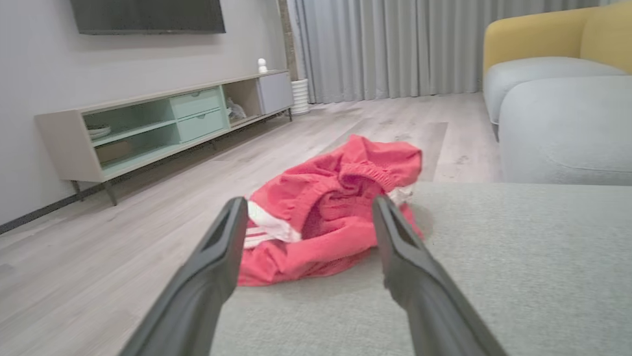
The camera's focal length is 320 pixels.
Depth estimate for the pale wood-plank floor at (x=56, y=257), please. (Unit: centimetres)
117.3 centimetres
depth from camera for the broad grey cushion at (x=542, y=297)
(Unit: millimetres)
239 millimetres
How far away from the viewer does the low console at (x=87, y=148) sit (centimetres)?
144.6 centimetres
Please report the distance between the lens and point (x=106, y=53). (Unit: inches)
71.9 inches
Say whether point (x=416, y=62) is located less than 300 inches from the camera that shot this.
Yes
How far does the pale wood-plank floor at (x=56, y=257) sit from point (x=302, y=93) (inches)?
104.2 inches
